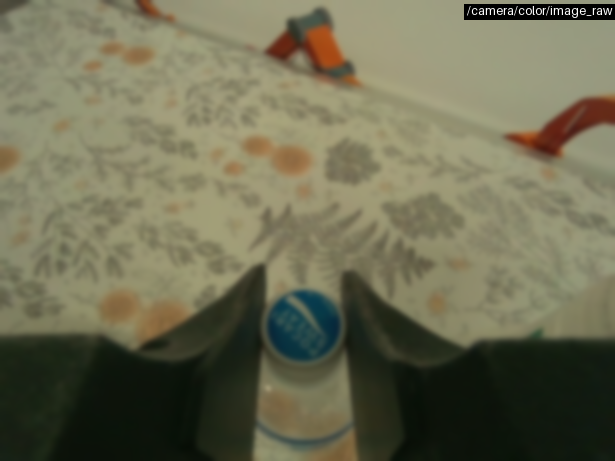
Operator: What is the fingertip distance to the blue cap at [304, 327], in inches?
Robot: 1.1
